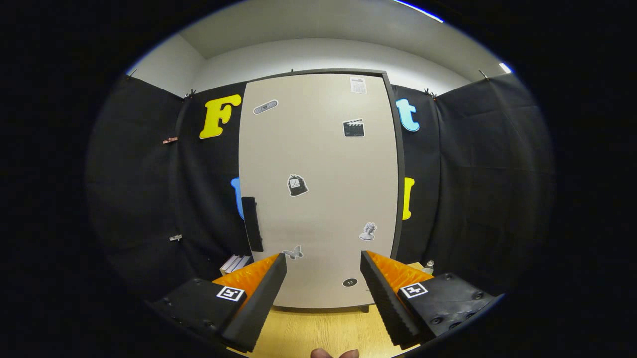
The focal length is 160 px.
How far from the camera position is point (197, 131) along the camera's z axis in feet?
2.32

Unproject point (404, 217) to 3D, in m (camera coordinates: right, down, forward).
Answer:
(0.553, 0.248, 0.984)

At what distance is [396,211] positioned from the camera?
345 mm

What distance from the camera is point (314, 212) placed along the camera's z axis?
33.1 centimetres

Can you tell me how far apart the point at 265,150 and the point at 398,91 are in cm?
113.2

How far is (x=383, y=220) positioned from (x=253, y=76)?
1.16 meters

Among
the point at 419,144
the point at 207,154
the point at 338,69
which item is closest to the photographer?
the point at 338,69

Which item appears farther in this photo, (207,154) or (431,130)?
(431,130)

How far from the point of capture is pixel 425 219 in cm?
101.0

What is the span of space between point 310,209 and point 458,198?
3.493 ft

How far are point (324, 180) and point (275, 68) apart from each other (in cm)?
103.6

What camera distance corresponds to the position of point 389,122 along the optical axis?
32.6 cm

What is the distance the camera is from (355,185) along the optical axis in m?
0.33

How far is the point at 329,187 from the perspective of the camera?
328 millimetres

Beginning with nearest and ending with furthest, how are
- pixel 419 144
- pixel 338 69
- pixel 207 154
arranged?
pixel 338 69, pixel 207 154, pixel 419 144

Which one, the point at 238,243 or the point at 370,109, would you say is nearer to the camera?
the point at 370,109

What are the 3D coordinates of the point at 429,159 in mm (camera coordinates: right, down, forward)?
(753, -208, 967)

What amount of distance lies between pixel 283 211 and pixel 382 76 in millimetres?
456

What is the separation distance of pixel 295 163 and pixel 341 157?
92 millimetres

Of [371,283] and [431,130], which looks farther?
[431,130]

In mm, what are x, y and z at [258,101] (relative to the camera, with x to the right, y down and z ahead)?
(-144, -217, 300)

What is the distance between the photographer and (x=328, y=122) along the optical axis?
31.7 centimetres

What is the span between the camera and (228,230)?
78.5 cm
